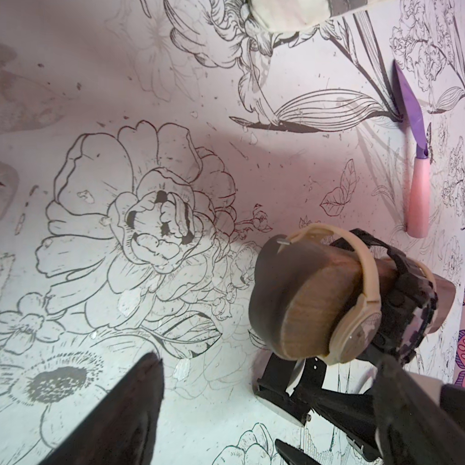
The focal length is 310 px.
Prompt: I need to know whether the black watch seen at (x=409, y=309) is less than 200 mm from the hand's fingertips. Answer yes or no.
Response: yes

Prompt: fingertips to the beige watch seen at (x=361, y=304), forward component along the gripper's pointing direction only?
Response: 44 mm

Prompt: Must the jaws be moved left so they line up with the stand seen at (x=302, y=304)? Answer yes or no.
Response: no

Prompt: What's the left-right separation from the fingertips to the beige watch seen at (x=361, y=304)?
Response: right: 42 mm

